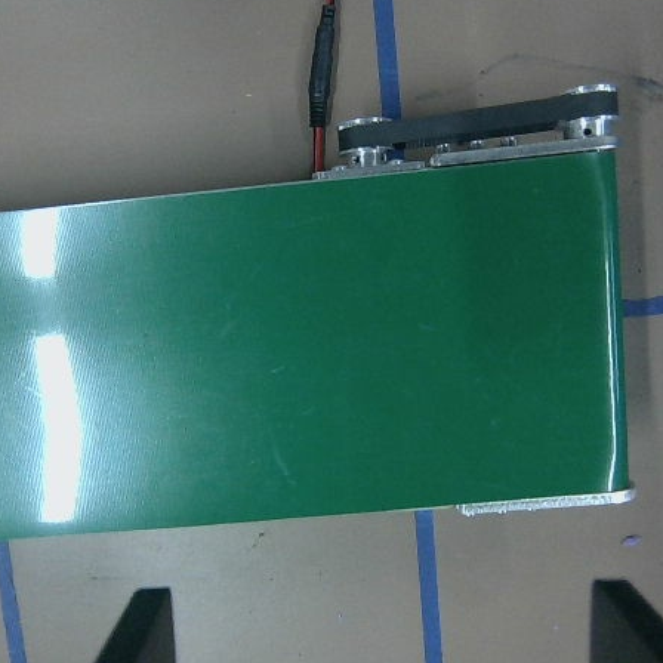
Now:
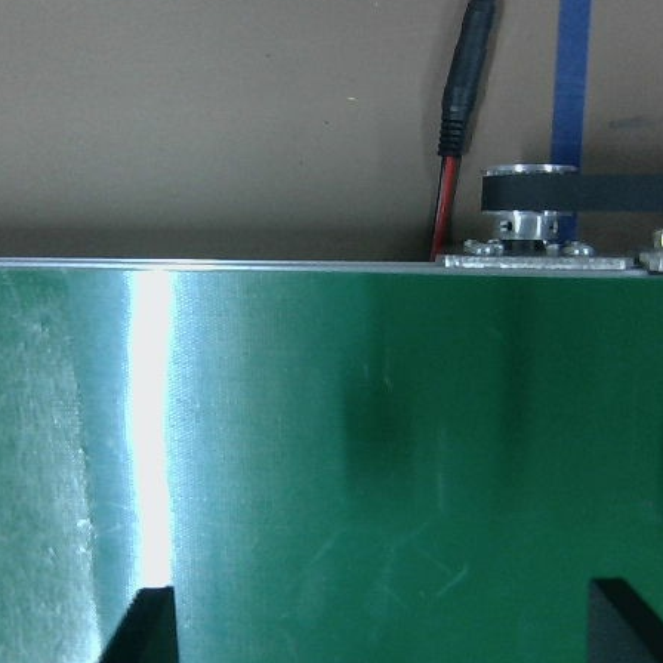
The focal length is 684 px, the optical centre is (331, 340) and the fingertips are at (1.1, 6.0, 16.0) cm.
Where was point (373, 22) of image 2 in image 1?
[258, 44]
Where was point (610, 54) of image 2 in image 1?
[410, 53]
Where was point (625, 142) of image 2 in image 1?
[427, 108]
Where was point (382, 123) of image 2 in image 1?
[271, 110]
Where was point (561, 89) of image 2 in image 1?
[383, 78]
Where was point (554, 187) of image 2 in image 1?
[381, 130]
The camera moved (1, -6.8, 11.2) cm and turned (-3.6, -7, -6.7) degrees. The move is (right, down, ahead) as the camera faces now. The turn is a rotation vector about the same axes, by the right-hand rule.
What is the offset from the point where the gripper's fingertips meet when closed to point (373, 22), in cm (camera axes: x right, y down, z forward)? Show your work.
Same point in image 1: (258, 44)
Lens distortion: small
With the camera's turn undone = (258, 44) rotated by (3.6, 7, 6.7) degrees = (379, -9)
Shift in y = -9 - 22 = -31 px
Pixels from centre = -9 - 340 = -349 px
Depth = (focal length · move down - pixels from centre · move ahead) / shift = (684 · (-6.8) - (-349) · 11.2) / (-31) = (-4651.2 - (-3908.8)) / (-31) = -742.4 / (-31) = 23.9 cm
Right of the camera = (x - centre x) · depth / focal length = (373 - 331) · 23.9 / 684 = 1.5 cm
Down from the camera = (y - centre y) · depth / focal length = (22 - 340) · 23.9 / 684 = -11.1 cm
From the fingertips = (right, down, depth) - fingertips = (1.5, -11.1, 23.9) - (1.1, 6.0, 16.0) = (0.4, -17.1, 7.9) cm
Is that point where the fingertips would close? no
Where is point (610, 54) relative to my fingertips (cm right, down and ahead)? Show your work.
Same point in image 1: (410, 53)
Lens distortion: small
With the camera's turn undone = (410, 53) rotated by (3.6, 7, 6.7) degrees = (538, 10)
Shift in x = 538 - 610 = -72 px
Pixels from centre = 538 - 331 = 207 px
Depth = (focal length · move right - pixels from centre · move ahead) / shift = (684 · 1 - 207 · 11.2) / (-72) = (684 - 2318.4) / (-72) = -1634.4 / (-72) = 22.7 cm
Right of the camera = (x - centre x) · depth / focal length = (610 - 331) · 22.7 / 684 = 9.3 cm
Down from the camera = (y - centre y) · depth / focal length = (54 - 340) · 22.7 / 684 = -9.5 cm
From the fingertips = (right, down, depth) - fingertips = (9.3, -9.5, 22.7) - (1.1, 6.0, 16.0) = (8.2, -15.5, 6.7) cm
Is that point where the fingertips would close? no
